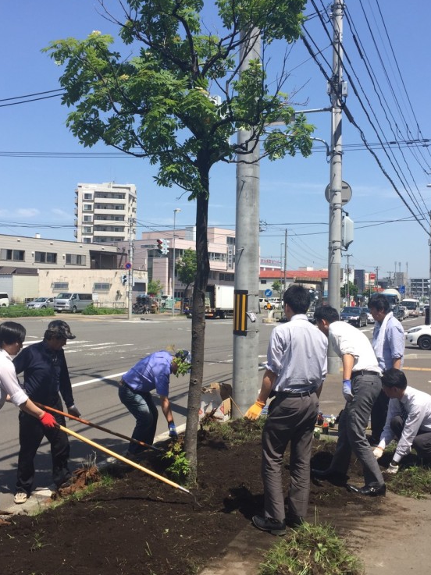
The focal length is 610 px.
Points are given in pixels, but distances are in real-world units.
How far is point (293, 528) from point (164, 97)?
373 cm

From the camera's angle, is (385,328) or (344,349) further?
(385,328)

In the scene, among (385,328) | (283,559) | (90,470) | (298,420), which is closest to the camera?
(283,559)

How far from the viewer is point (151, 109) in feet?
17.2

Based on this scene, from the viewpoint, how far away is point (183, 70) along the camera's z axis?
601 cm

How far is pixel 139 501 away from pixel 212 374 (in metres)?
10.9

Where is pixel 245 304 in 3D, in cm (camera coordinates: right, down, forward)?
(45, 25, 901)

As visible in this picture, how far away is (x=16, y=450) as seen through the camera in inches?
313

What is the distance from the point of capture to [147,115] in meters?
5.28

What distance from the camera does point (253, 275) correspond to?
9251 mm

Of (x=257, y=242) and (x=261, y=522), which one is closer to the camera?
(x=261, y=522)

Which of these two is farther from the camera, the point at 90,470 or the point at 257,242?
the point at 257,242

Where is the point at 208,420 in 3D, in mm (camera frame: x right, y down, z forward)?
(-84, 1716, 7905)

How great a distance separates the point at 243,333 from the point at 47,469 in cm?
335

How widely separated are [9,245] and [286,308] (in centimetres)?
6836

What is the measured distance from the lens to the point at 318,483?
5.79 m

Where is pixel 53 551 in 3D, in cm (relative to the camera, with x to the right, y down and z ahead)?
(-109, 178, 414)

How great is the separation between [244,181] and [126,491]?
5136mm

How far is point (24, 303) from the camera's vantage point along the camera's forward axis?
203 ft

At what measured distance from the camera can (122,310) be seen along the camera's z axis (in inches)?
2323

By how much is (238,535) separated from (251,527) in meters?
0.19

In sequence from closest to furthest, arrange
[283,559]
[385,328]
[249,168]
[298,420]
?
[283,559] < [298,420] < [385,328] < [249,168]

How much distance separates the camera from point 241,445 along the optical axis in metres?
6.97
